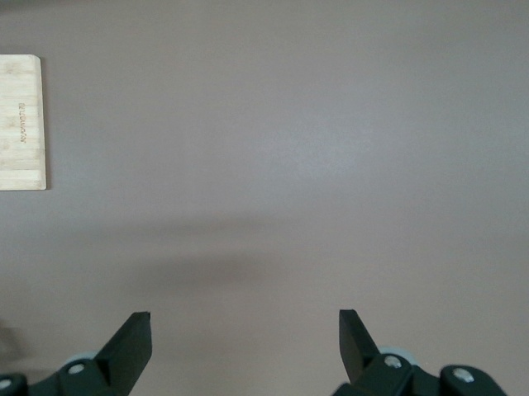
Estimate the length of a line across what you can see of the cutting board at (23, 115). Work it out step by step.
Real size ≈ 24.1 cm
Edge pixels: (23, 54), (23, 189)
Size in the image = 189 − 54 = 135 px
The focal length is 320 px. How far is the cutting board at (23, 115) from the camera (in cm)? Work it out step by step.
Distance = focal length × real size / size in the image = 320 × 24.1 / 135 = 57.1 cm
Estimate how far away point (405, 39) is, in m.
0.568
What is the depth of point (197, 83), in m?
0.579
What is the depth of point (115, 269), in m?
0.602
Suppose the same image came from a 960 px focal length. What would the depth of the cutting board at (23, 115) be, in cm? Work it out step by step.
Distance = focal length × real size / size in the image = 960 × 24.1 / 135 = 171.4 cm
